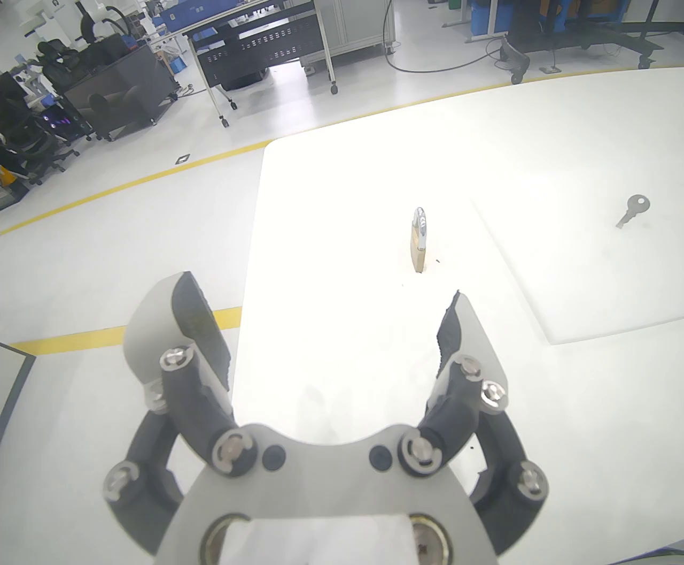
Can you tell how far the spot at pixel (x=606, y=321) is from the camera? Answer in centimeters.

Approx. 20.3 cm.

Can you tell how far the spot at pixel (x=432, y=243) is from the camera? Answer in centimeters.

Approx. 28.7 cm.

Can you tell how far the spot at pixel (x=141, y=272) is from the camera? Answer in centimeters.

Approx. 151.6 cm.

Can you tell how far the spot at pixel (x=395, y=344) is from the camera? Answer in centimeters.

Approx. 23.5 cm.

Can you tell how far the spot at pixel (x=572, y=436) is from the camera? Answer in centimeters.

Approx. 17.0 cm.

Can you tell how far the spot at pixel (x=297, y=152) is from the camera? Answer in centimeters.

Approx. 46.3 cm.

